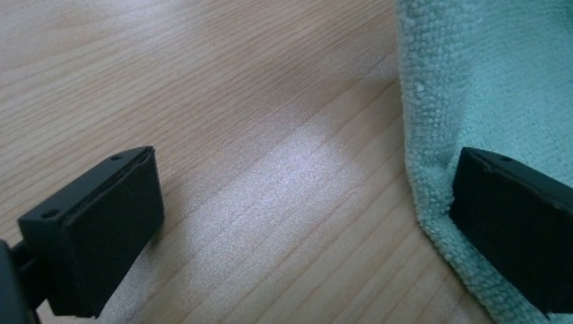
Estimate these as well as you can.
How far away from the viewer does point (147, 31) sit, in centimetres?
12.5 centimetres

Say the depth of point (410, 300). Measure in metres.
0.086 metres

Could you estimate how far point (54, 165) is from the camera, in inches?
3.9 inches

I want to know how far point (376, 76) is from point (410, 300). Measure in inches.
3.2 inches

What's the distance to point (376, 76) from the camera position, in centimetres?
11.8 centimetres

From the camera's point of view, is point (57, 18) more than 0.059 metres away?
yes

